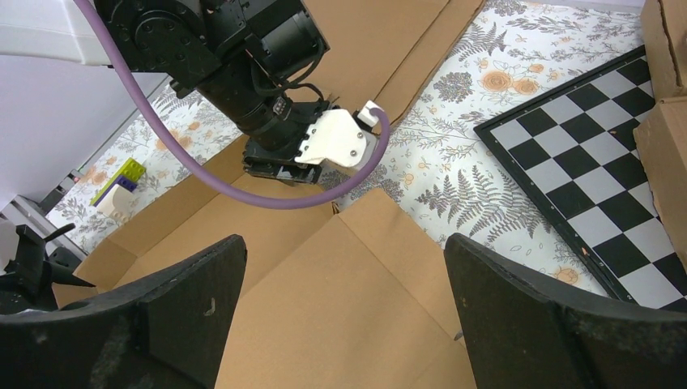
### For my depth test, please say which of the point at (184, 243) and the point at (226, 44) is the farther object. Tell me briefly.
the point at (184, 243)

### For my depth test, please say which of the point at (125, 372) and the point at (488, 156) is the farther object. Tell me briefly.
the point at (488, 156)

### For my depth test, please say which of the point at (290, 31) and the point at (106, 156) is the farther object. Tell me briefly.
the point at (106, 156)

### Estimate the true distance between the point at (106, 156) and the point at (290, 31). Tell me briefly.
It's about 55.7 centimetres.

### Looking at this photo, what's the depth of the point at (544, 363)? Tell me briefly.
Roughly 7.4 centimetres.

